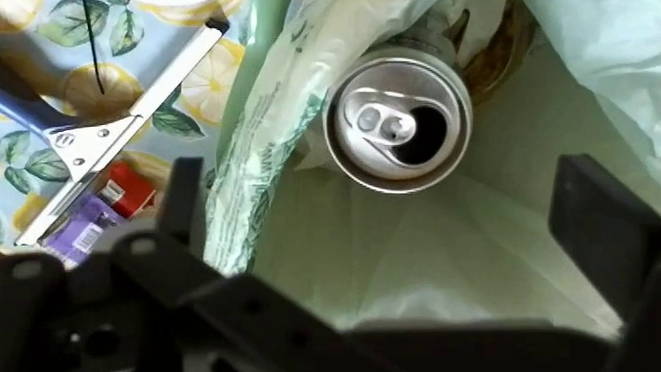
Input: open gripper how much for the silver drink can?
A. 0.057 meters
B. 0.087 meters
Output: A. 0.057 meters
